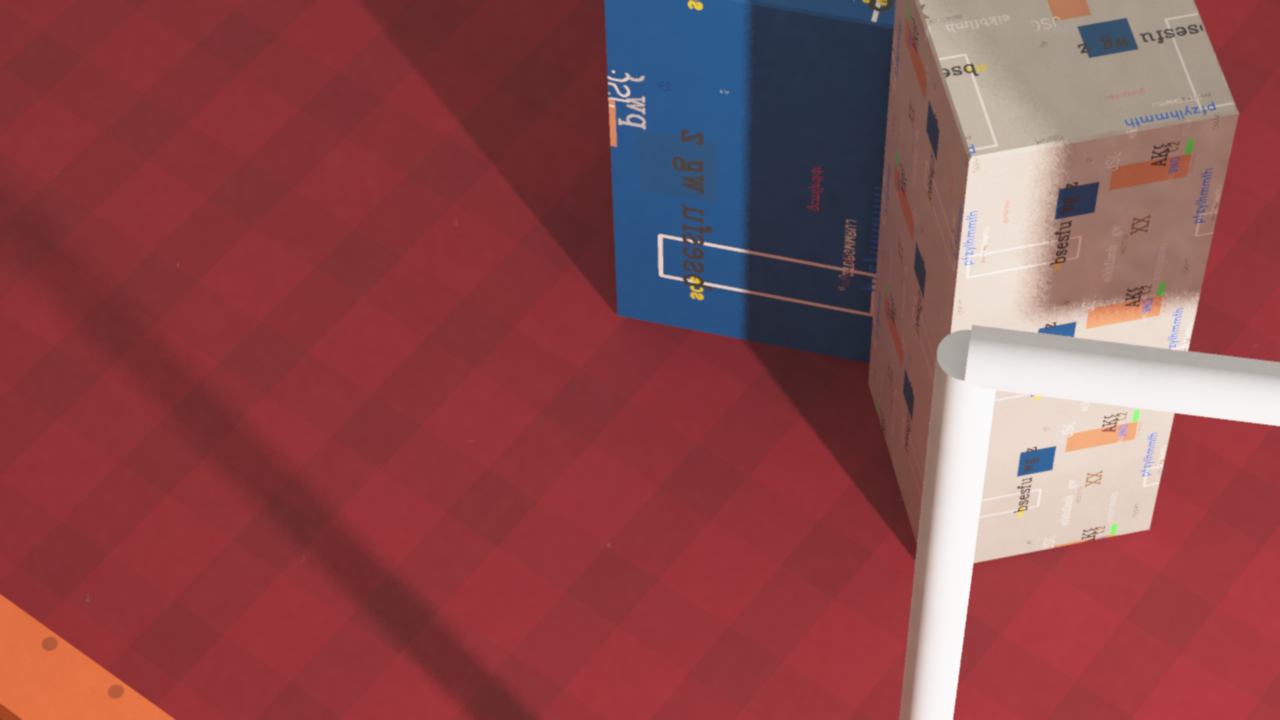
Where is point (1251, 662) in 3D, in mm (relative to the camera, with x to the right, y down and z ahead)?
(180, 89, 956)

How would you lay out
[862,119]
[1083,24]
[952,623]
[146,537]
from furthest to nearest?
1. [146,537]
2. [862,119]
3. [1083,24]
4. [952,623]

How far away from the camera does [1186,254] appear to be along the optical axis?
86.2 centimetres

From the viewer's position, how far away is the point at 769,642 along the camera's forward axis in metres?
0.963

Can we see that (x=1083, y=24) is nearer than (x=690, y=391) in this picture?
Yes

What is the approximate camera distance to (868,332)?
1.003m

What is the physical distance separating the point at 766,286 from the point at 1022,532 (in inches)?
4.31

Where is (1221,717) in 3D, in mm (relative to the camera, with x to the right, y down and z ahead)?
(169, 104, 946)

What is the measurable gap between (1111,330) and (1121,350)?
309 millimetres

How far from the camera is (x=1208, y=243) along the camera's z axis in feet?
2.822

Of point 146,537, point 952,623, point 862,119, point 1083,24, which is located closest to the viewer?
point 952,623

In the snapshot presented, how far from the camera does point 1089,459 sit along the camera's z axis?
940 millimetres

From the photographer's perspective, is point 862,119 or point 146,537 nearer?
point 862,119

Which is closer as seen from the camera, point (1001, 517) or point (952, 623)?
point (952, 623)

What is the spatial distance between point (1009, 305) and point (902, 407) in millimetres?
103

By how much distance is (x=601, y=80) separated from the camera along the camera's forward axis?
1084 millimetres

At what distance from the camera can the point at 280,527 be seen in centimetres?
98.8

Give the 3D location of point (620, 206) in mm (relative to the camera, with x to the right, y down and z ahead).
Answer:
(-6, -46, 980)

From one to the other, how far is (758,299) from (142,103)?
0.227m

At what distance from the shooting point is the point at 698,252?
990mm

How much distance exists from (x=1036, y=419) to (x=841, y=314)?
0.335 feet

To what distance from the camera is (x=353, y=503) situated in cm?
99.3

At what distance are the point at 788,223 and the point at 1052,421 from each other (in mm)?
105
